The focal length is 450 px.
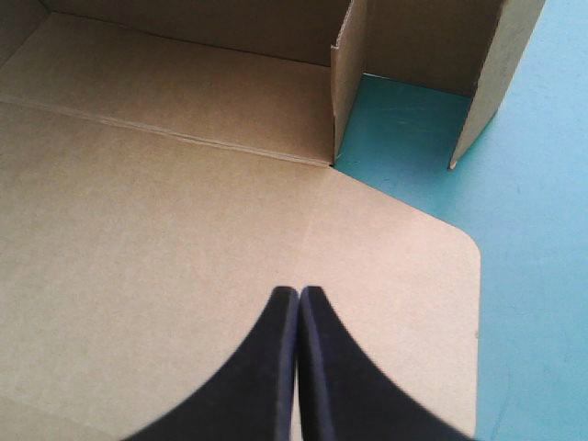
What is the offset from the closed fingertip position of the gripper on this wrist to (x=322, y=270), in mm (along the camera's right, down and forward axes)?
(16, 8, 135)

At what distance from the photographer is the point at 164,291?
25.4 cm

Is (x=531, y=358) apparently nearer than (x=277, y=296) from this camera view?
No

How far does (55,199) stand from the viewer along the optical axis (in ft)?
0.957

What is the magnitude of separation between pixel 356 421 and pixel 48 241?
262 millimetres

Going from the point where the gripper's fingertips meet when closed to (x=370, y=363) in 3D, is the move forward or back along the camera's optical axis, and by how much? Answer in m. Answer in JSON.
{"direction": "back", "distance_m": 0.039}

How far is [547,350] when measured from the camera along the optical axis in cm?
22.9

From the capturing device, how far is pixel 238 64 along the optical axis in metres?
0.361

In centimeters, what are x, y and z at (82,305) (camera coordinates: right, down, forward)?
(-11.5, 5.8, 25.1)

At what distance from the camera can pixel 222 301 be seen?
0.249 m

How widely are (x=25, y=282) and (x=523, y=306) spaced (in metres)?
0.274

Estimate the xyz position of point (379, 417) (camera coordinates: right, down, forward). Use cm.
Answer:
(1.2, 3.1, 6.5)

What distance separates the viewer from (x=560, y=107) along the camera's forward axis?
12.87 inches

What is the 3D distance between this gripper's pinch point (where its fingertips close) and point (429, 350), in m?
0.135

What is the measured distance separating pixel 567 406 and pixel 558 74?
245mm

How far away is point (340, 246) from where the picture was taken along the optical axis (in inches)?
10.47

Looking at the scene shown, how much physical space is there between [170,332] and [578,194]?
25.5cm

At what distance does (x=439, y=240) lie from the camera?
0.266m

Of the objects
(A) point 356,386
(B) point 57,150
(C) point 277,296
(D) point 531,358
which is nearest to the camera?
(A) point 356,386

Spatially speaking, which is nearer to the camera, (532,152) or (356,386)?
(356,386)

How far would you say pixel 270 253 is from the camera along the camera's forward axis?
0.265 m

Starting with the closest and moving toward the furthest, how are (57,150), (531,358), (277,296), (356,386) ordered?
(356,386) < (277,296) < (531,358) < (57,150)

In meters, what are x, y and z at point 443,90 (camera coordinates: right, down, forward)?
(0.112, -0.081, 0.340)

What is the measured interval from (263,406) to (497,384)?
19.3cm

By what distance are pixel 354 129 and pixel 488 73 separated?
3.87 inches

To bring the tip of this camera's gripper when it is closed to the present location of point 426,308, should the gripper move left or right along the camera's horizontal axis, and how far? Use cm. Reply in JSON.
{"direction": "right", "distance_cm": 7.0}
